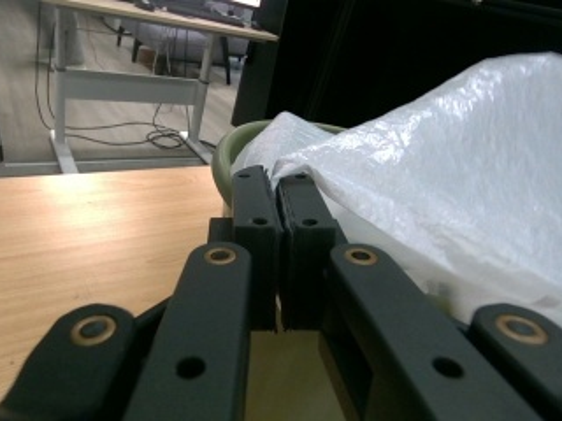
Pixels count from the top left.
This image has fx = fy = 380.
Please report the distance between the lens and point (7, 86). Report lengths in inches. 87.6 in
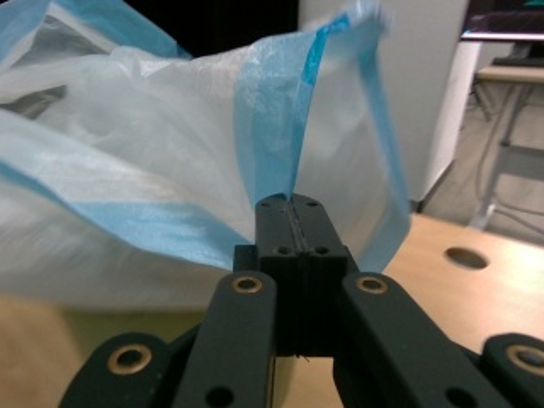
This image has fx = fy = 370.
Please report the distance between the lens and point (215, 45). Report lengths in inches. 60.4 in
